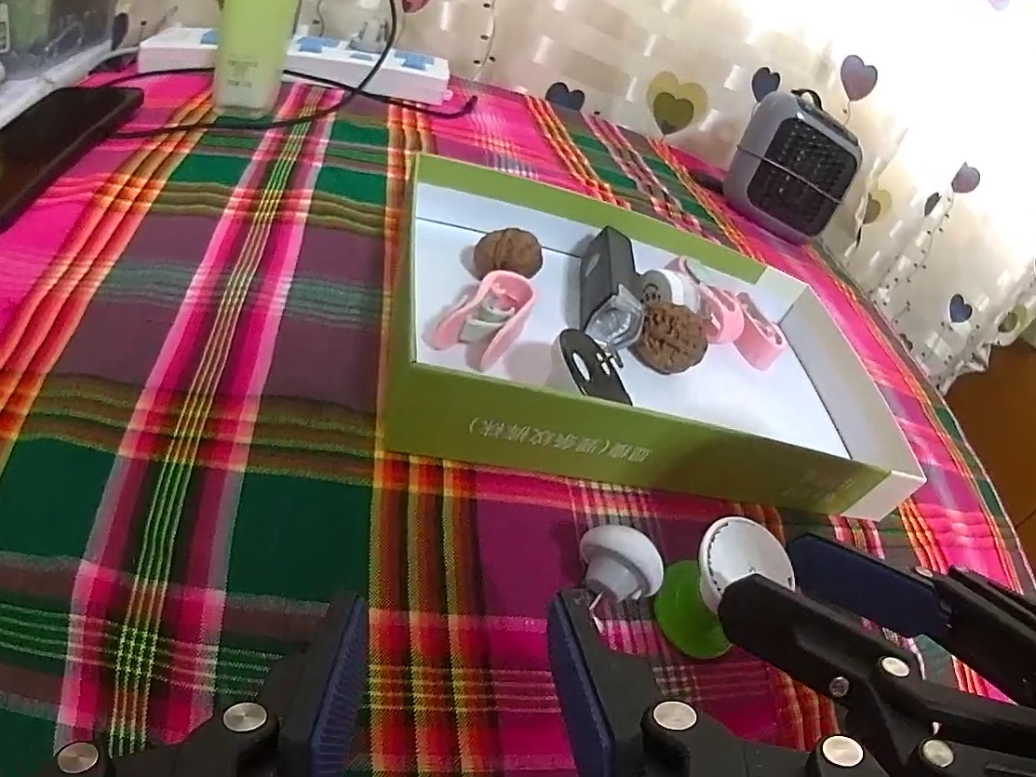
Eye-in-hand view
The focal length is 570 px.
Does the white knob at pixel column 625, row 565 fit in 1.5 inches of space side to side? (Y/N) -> Y
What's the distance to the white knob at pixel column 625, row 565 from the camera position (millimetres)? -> 146 millimetres
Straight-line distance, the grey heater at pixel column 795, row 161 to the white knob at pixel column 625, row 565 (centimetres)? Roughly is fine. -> 46 centimetres
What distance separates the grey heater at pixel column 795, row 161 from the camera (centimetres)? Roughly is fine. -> 39 centimetres
